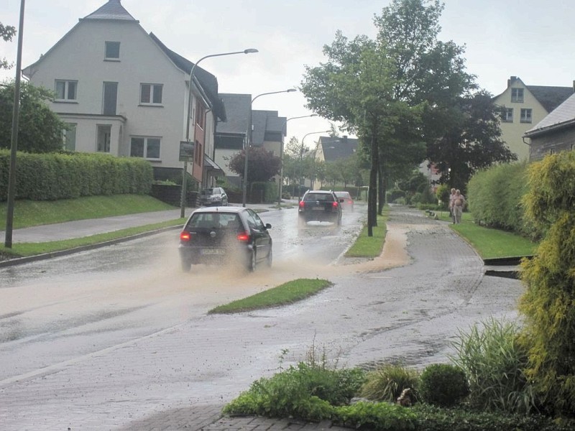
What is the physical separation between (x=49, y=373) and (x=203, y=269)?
38.3ft

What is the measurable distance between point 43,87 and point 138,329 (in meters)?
34.3

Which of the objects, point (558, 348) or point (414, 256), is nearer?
point (558, 348)

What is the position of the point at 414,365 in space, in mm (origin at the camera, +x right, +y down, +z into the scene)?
(1336, 1579, 8531)

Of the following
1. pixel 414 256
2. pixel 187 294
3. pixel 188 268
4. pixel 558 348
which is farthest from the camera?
pixel 414 256

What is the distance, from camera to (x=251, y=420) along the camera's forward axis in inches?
232

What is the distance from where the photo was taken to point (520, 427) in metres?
5.62

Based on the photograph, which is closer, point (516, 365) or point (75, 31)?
point (516, 365)

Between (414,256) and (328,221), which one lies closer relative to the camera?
(414,256)

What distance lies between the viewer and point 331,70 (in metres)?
49.9

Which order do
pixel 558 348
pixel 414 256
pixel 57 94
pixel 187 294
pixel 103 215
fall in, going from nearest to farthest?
pixel 558 348, pixel 187 294, pixel 414 256, pixel 103 215, pixel 57 94

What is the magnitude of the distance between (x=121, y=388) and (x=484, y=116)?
228 ft

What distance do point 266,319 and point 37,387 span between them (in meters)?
5.25

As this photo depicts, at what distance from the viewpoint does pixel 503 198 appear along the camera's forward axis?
32812mm

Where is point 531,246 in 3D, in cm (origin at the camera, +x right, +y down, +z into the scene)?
(775, 97, 2573)

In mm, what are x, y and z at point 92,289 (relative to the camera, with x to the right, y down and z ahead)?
(-3852, 1468, 15984)

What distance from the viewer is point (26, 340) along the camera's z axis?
34.0ft

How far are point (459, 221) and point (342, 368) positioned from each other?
34.9 m

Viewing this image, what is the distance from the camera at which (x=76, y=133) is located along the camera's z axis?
169 feet

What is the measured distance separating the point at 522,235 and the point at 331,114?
22214 millimetres

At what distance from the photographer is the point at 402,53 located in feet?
170

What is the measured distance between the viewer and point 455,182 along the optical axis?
7294 cm

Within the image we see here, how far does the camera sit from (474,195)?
40500 mm
